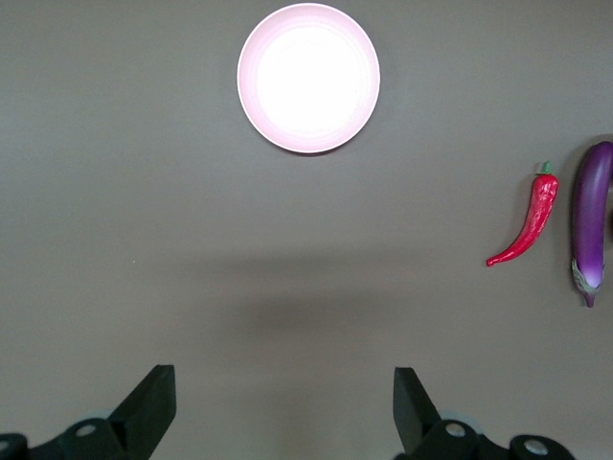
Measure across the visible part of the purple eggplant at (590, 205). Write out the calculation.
True size ≈ 22.6 cm
Endpoints: (582, 293), (596, 144)
Size in pixels = √((596 − 582)² + (293 − 144)²) = 150 px
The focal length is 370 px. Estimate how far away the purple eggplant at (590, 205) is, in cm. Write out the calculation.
Depth = focal length × true size ÷ size in pixels = 370 × 22.6 ÷ 150 = 55.7 cm
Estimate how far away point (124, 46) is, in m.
0.524
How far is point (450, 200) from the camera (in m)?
0.564
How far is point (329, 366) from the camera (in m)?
0.607
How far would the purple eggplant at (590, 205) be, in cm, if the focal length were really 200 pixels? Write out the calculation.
Depth = focal length × true size ÷ size in pixels = 200 × 22.6 ÷ 150 = 30.1 cm
